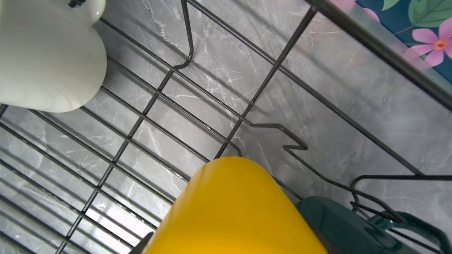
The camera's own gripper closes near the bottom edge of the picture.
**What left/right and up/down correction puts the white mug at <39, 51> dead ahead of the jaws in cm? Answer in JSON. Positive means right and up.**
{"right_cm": -11.8, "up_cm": 8.7}

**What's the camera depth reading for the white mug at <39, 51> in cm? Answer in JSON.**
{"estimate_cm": 10.6}

